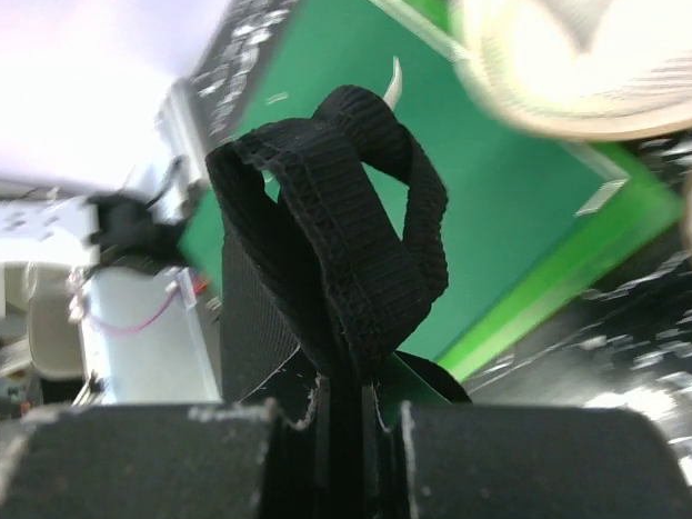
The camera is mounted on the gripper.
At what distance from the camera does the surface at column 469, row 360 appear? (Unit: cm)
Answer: 31.8
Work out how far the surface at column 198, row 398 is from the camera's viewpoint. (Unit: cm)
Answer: 58.9
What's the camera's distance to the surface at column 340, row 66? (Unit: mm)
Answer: 349
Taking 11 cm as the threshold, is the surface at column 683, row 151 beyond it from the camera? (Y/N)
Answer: Y
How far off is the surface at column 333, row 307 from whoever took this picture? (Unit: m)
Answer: 0.085
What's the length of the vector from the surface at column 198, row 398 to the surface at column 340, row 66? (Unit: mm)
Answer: 463
